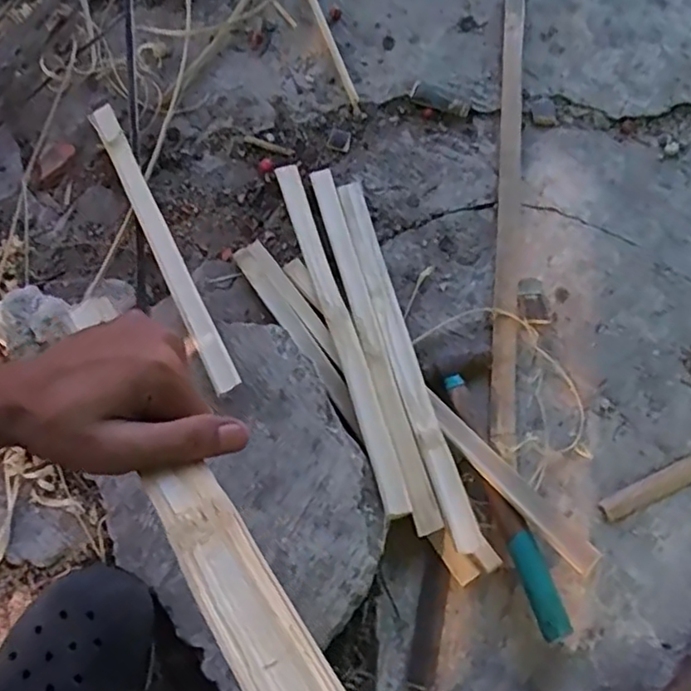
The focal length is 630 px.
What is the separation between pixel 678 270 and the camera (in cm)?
71.0

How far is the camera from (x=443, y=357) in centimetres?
65.5

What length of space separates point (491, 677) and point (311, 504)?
0.760ft

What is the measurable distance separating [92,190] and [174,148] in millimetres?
114

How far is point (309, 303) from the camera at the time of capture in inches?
26.87

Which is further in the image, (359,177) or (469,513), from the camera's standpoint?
(359,177)

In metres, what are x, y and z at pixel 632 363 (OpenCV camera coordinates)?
(0.308, 0.019, 0.671)

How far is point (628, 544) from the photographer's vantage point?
2.013 ft

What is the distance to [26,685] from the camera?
53.8 cm

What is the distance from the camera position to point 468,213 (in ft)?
2.392

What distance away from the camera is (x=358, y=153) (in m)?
0.772

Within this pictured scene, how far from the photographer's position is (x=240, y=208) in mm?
758

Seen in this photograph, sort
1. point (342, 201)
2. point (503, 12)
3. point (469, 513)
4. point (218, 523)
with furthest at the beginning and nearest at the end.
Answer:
1. point (503, 12)
2. point (342, 201)
3. point (469, 513)
4. point (218, 523)

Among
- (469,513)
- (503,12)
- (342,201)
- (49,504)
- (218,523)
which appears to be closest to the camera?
(218,523)

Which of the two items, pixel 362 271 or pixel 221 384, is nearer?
pixel 221 384

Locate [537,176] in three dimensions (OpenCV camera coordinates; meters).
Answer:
(0.228, -0.201, 0.744)

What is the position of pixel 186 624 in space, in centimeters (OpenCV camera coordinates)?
(-14.7, 25.8, 57.7)

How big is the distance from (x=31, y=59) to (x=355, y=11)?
16.65 inches

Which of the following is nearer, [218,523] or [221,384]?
[218,523]

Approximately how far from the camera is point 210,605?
0.274m

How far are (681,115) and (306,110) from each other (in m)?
0.464

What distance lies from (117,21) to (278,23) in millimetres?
212

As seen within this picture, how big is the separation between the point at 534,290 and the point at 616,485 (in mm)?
221
